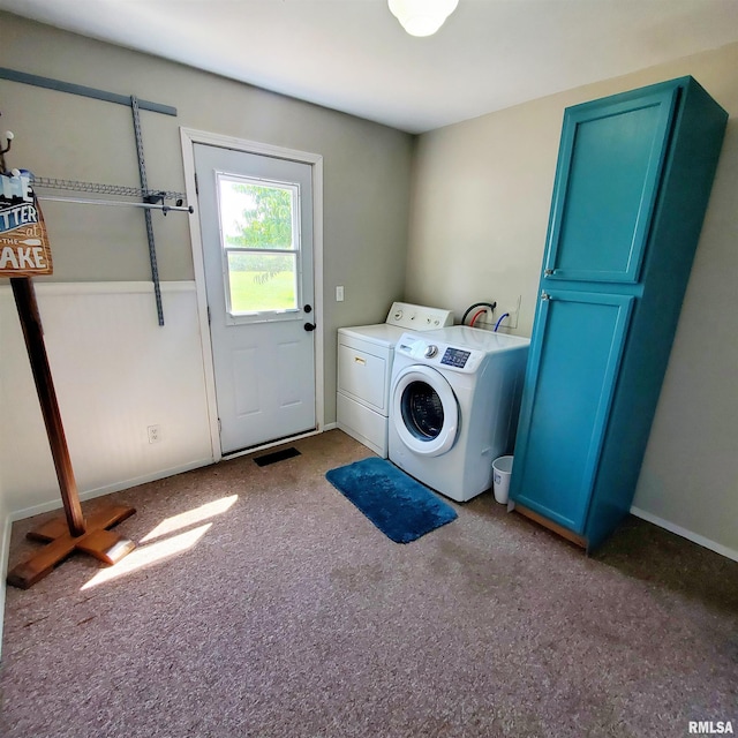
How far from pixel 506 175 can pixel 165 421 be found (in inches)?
107

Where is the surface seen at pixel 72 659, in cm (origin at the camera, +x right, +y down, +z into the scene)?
(-106, 103, 134)

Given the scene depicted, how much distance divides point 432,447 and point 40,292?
2193 millimetres

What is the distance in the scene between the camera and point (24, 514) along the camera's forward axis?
2.01 m

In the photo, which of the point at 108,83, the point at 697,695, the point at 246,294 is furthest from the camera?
the point at 246,294

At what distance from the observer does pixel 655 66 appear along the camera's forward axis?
1862 millimetres

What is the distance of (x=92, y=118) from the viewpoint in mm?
1844

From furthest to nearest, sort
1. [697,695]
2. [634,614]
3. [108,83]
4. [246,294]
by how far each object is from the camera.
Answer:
[246,294] → [108,83] → [634,614] → [697,695]

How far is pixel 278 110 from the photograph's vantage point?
2369mm

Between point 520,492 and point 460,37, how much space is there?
7.42ft

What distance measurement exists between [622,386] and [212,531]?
213 cm

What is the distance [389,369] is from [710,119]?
6.34ft

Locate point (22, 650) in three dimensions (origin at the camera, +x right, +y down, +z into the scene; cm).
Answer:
(-125, 102, 136)

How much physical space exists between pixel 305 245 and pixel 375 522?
74.1 inches

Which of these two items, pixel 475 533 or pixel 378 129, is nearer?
pixel 475 533

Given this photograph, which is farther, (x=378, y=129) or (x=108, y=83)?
(x=378, y=129)

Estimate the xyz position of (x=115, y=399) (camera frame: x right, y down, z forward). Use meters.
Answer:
(-1.45, 0.17, 2.15)

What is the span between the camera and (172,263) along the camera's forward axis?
2191 millimetres

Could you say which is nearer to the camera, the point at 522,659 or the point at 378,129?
the point at 522,659

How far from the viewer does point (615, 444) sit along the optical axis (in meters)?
1.82

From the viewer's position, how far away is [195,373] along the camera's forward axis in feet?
7.89

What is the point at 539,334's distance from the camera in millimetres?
1898

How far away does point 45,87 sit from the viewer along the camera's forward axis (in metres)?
1.72
